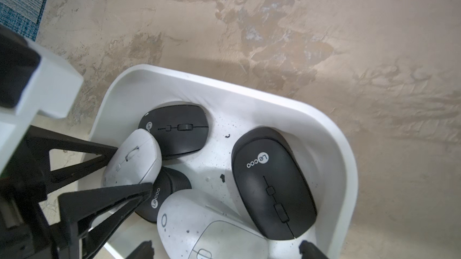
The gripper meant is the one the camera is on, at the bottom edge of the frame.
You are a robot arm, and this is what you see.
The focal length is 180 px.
> Find the gripper displacement, left-right and up-down in the camera view, that aligns it with the storage box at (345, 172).
Right: 0.071 m and up: 0.028 m.
> Where does the big white mouse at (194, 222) sit laterally compared with the fingertips?
Left: 0.028 m.
> Tell me the distance from the viewpoint to the big white mouse.
0.151 m.
> How far must the end effector move forward until its tips are level with the storage box?
0.030 m.
